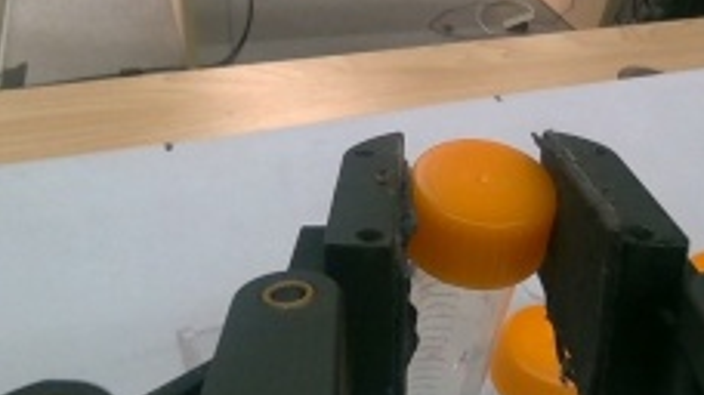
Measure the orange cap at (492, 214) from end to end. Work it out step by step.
True size ~ 2.0 cm
Opposite edges: (419, 212), (552, 217)
Size in pixels = sqrt((552 - 419)**2 + (217 - 212)**2) = 133 px
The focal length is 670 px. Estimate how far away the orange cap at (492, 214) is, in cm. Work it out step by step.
Distance = focal length * true size / size in pixels = 670 * 2.0 / 133 = 10.1 cm
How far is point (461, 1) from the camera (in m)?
2.116
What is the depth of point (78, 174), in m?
0.325
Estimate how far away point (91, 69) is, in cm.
159.6
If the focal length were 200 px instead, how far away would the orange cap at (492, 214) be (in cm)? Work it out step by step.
Distance = focal length * true size / size in pixels = 200 * 2.0 / 133 = 3.0 cm
